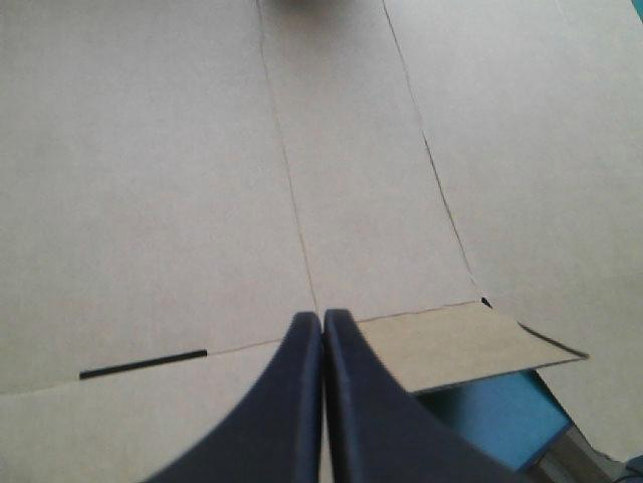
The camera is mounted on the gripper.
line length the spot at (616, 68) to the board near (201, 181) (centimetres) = 42
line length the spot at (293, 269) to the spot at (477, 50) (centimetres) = 30
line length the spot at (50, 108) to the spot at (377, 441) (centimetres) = 36
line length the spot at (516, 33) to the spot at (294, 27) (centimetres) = 22
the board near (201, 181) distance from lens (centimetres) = 33
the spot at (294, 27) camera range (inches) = 18
